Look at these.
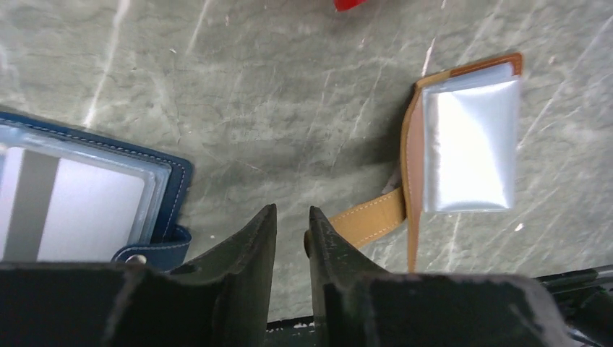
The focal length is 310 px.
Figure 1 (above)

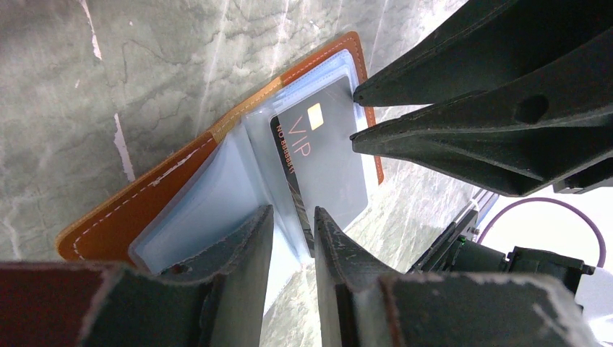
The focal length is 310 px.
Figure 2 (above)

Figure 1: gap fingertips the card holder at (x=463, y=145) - 13.8 cm
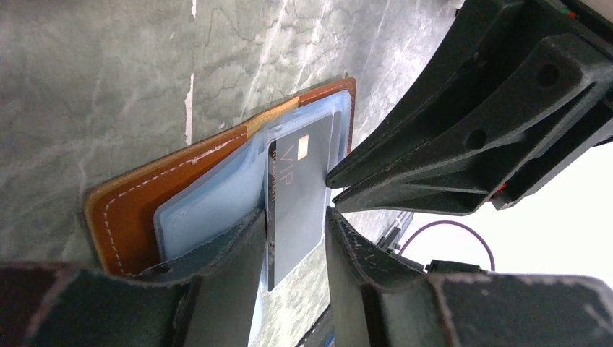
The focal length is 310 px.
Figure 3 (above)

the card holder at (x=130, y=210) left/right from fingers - left: 4.4 cm
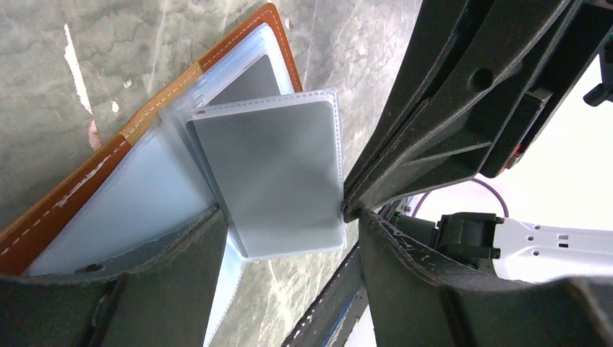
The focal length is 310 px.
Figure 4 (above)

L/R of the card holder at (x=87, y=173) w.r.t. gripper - left
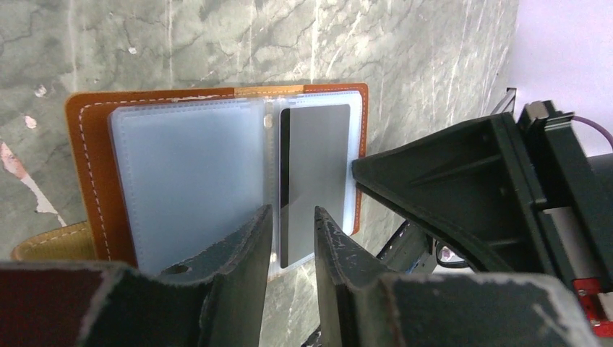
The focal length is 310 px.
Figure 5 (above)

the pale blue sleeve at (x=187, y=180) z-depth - 12.3 cm
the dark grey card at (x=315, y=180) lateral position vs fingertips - right: 1.1 cm
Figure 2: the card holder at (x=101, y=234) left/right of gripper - left
